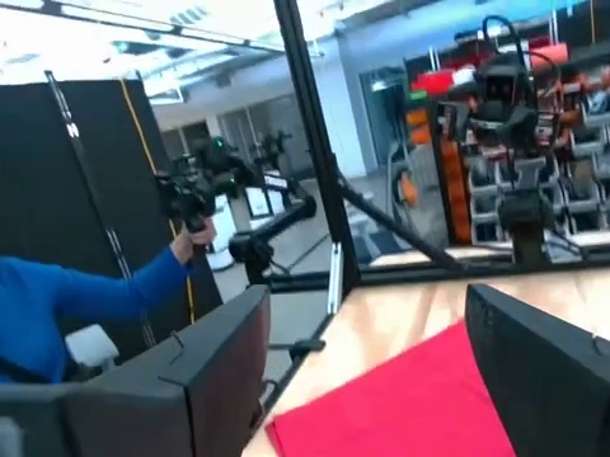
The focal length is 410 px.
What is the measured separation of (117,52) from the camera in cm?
460.2

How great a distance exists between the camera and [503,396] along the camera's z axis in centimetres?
8.4

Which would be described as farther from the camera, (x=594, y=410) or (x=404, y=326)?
(x=404, y=326)

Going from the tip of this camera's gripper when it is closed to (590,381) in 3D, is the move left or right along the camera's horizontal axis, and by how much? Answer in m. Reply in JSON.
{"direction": "right", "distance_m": 0.027}

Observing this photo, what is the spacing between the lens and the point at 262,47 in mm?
5042

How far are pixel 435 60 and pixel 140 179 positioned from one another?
3.627 m

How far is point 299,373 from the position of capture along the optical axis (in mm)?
628

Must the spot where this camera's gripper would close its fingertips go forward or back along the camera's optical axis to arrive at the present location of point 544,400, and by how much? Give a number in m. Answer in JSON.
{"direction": "back", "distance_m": 0.038}

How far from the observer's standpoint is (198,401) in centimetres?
6.3

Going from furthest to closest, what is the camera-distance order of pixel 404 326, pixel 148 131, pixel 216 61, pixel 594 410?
pixel 216 61
pixel 148 131
pixel 404 326
pixel 594 410

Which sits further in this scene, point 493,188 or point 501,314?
point 493,188

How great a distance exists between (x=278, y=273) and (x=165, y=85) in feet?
15.452

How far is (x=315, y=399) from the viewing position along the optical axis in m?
0.553

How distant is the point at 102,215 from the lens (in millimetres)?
2253

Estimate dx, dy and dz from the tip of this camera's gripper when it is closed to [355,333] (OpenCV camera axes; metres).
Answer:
(0.071, 0.162, 0.594)

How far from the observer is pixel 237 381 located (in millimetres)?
80

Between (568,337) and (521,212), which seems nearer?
(568,337)

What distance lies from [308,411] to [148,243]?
214.4 centimetres

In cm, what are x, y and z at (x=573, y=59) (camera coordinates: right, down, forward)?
(131.9, -83.3, 193.2)

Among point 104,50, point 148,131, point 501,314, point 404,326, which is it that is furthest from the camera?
point 104,50

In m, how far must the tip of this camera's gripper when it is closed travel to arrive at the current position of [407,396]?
0.456

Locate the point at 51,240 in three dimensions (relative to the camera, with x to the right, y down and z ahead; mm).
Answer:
(-1216, 59, 2027)

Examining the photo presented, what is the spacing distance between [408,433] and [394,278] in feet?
1.407

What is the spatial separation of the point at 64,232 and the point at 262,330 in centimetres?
231.0

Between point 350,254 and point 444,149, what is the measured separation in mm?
2007

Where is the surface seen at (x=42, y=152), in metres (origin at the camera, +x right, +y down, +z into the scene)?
(-1.274, -0.367, 2.054)

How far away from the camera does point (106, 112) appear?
2.358 metres
